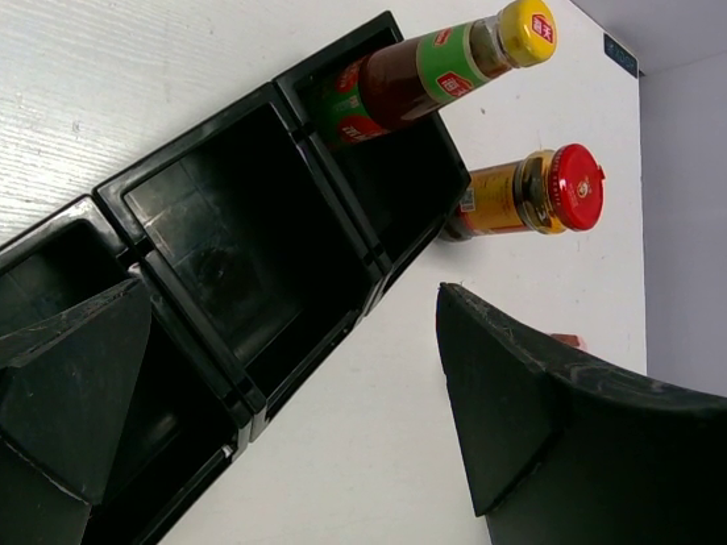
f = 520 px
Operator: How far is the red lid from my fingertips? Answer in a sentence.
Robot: From the fingertips, the distance to the red lid comes to 0.312 m.
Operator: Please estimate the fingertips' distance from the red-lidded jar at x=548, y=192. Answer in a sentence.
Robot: The straight-line distance between the gripper tips and the red-lidded jar at x=548, y=192 is 0.293 m.
